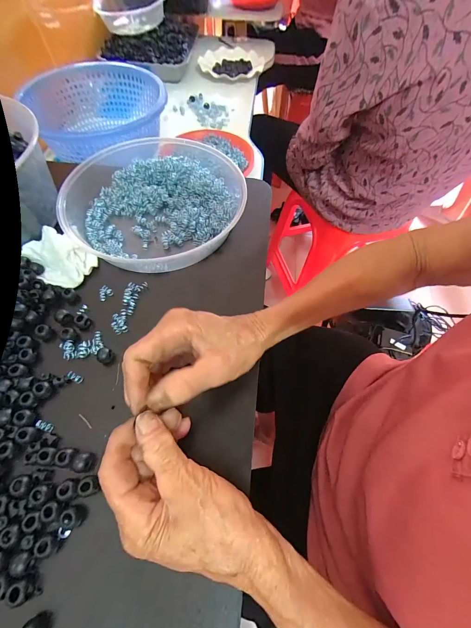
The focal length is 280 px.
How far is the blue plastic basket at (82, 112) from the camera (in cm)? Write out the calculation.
Edge pixels: (38, 130), (165, 86)
Actual size ≈ 27.7 cm
Size in pixels = √((165 - 38)² + (130 - 86)²) = 134 px
Distance = focal length × actual size / size in pixels = 280 × 27.7 / 134 = 57.9 cm
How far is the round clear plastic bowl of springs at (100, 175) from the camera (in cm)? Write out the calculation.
Edge pixels: (56, 202), (246, 202)
Actual size ≈ 25.4 cm
Size in pixels = 246 - 56 = 190 px
Distance = focal length × actual size / size in pixels = 280 × 25.4 / 190 = 37.4 cm
